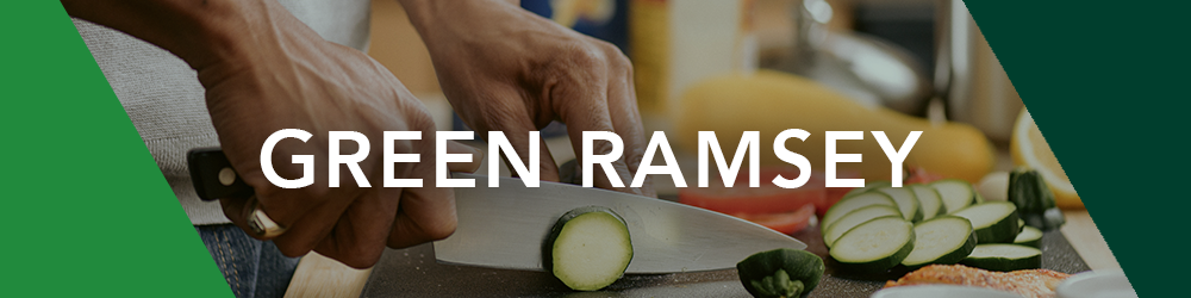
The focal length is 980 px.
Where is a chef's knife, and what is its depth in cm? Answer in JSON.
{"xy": [535, 211], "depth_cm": 49.5}
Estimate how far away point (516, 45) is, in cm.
53.6
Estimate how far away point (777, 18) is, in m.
0.634
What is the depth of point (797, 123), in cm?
62.8
